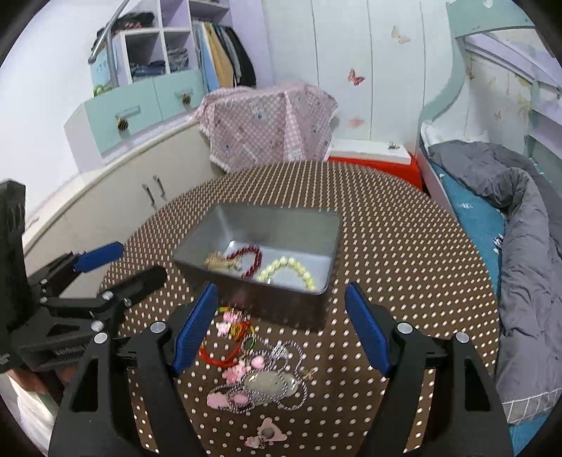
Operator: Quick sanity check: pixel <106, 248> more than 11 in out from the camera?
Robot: no
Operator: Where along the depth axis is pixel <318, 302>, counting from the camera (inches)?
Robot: ~5.6 in
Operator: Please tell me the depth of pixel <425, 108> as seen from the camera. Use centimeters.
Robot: ~109.1 cm
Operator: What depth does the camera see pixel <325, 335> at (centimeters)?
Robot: ~17.4 cm
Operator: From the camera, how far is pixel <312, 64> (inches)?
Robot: ~47.1 in
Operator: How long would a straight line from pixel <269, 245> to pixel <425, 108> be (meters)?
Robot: ~1.583 m
